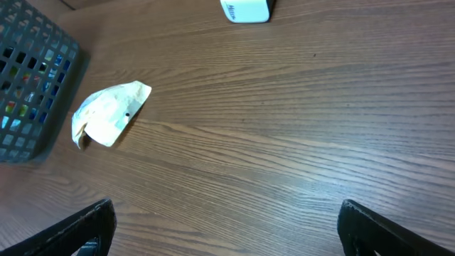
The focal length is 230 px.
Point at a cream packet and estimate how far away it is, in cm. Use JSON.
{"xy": [110, 113], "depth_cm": 47.6}
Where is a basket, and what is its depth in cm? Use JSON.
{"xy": [29, 84], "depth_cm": 53.1}
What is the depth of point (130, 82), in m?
0.55
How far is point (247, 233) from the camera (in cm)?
31.9
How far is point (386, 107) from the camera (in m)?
0.29
